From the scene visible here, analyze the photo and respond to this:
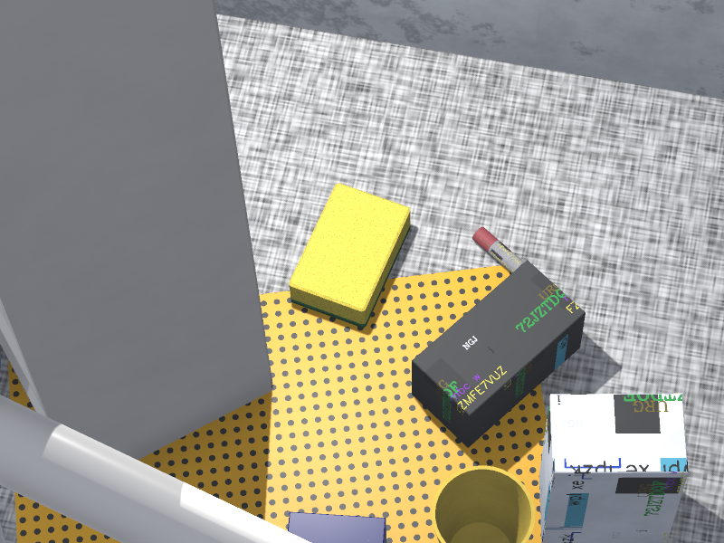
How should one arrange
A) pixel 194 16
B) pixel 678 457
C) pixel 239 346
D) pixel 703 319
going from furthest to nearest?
pixel 703 319 → pixel 239 346 → pixel 678 457 → pixel 194 16

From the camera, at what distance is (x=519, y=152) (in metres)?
1.860

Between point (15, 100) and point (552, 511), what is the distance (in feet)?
1.930

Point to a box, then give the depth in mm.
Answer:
(497, 353), 1695 mm

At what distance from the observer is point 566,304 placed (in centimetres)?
171.3

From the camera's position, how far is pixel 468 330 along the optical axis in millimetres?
1705

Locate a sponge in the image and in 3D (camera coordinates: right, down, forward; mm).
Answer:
(350, 255), at (-9, -13, 1777)

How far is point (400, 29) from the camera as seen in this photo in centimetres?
203.7

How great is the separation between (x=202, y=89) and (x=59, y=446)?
286 mm

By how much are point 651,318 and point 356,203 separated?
267 millimetres

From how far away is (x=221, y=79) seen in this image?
1.327 meters

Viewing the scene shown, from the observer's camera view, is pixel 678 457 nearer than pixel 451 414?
Yes

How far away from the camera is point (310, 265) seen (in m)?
1.774

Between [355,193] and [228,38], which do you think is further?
[228,38]

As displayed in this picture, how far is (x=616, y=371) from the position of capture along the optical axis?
176.2 cm

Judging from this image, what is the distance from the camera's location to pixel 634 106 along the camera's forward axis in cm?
187.8

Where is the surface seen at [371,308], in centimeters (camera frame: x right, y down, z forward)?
(0.8, 3.1, 177.9)

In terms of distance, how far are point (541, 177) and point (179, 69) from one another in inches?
24.27

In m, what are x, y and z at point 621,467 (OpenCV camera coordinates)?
(0.189, 0.143, 1.544)
